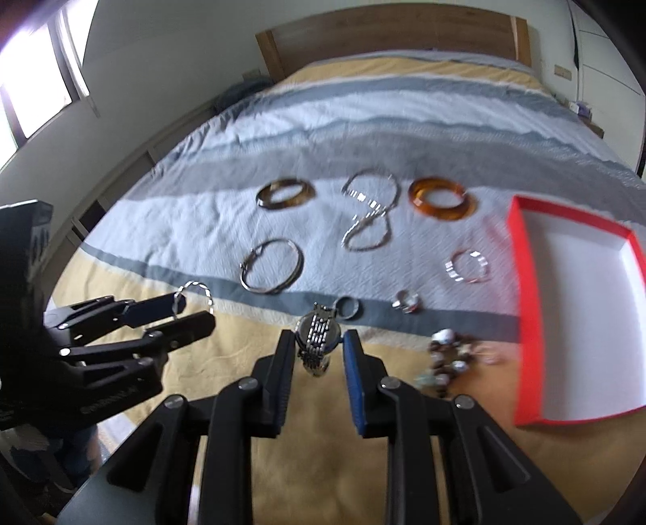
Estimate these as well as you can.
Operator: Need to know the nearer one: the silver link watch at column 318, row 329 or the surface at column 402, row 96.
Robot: the silver link watch at column 318, row 329
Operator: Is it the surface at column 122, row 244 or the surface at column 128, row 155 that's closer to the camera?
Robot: the surface at column 122, row 244
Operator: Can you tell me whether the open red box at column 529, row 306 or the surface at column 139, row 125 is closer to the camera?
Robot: the open red box at column 529, row 306
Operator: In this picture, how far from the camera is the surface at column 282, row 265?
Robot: 0.251 m
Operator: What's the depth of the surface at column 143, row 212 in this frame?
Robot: 0.470 m
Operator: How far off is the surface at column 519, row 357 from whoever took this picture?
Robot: 0.134 m
